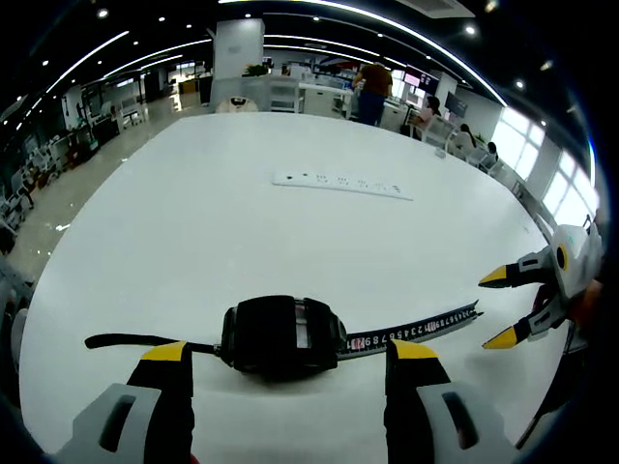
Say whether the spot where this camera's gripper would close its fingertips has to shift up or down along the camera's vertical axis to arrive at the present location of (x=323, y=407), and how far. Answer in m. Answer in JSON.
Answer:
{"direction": "down", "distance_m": 0.082}

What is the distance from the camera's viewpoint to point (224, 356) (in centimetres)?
11.2

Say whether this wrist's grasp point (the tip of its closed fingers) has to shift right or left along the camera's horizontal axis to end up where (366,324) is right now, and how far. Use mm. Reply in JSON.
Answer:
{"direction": "right", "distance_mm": 68}

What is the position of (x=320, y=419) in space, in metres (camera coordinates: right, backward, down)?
(0.020, -0.128, 0.149)

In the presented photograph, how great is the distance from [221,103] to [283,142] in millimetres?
1070

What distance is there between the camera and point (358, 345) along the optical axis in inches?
6.65

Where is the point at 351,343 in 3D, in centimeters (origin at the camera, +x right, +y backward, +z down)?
(5.0, -16.9, 9.1)

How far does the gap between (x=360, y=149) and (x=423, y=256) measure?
1.273ft

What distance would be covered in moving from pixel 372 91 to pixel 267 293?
2873mm

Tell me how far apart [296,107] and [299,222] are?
2637mm

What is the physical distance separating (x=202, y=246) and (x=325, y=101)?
2995 mm

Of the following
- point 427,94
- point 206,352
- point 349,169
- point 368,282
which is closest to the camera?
point 206,352

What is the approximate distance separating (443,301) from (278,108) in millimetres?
2761

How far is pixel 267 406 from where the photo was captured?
13.3cm

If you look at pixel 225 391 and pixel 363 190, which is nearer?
pixel 225 391

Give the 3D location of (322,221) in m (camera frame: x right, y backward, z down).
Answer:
(0.036, -0.289, -0.033)

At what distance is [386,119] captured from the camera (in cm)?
249.7

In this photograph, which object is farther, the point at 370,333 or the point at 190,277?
the point at 190,277

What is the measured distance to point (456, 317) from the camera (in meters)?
0.19

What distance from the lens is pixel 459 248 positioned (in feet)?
0.96

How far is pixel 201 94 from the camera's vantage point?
3723mm

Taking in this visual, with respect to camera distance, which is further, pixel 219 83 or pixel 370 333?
pixel 219 83

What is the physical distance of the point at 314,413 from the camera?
0.13m

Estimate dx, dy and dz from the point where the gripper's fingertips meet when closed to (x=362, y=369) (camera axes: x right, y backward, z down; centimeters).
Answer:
(5.8, -4.6, 5.9)

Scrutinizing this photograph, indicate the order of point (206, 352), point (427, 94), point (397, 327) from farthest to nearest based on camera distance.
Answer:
point (427, 94), point (397, 327), point (206, 352)

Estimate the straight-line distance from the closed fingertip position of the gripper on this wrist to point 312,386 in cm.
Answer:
7.4

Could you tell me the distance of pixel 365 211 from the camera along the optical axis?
32.0 cm
